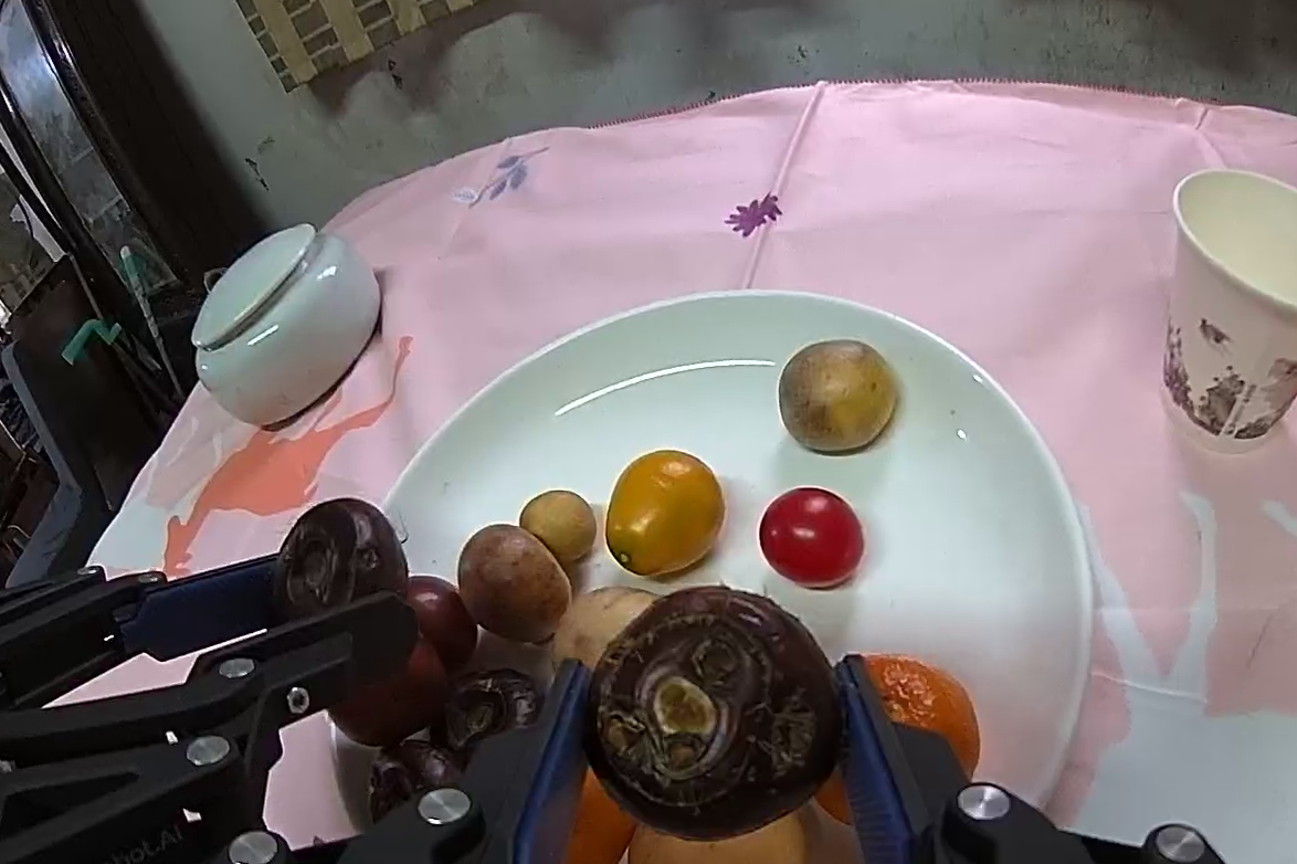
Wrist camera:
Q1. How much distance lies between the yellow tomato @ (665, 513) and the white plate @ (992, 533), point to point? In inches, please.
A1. approx. 4.1 in

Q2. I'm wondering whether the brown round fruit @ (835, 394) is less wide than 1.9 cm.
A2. no

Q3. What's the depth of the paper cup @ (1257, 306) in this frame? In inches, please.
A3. approx. 5.6 in

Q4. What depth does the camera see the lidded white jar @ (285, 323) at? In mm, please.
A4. approx. 334 mm

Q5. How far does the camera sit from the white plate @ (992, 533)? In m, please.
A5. approx. 0.203 m

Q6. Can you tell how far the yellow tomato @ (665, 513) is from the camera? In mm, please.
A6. approx. 211 mm

